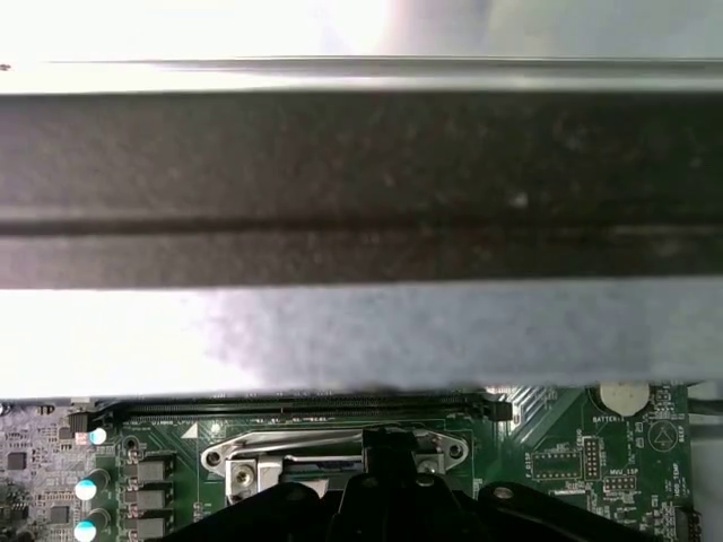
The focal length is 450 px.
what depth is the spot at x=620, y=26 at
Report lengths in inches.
roughly 8.0 inches
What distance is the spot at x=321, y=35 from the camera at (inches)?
roughly 7.8 inches
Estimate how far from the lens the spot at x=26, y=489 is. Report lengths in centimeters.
roughly 16.9 centimeters
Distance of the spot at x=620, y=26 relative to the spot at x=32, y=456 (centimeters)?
roughly 31.0 centimeters
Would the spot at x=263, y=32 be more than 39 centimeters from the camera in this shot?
no
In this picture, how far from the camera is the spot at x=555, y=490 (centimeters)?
roughly 17.6 centimeters
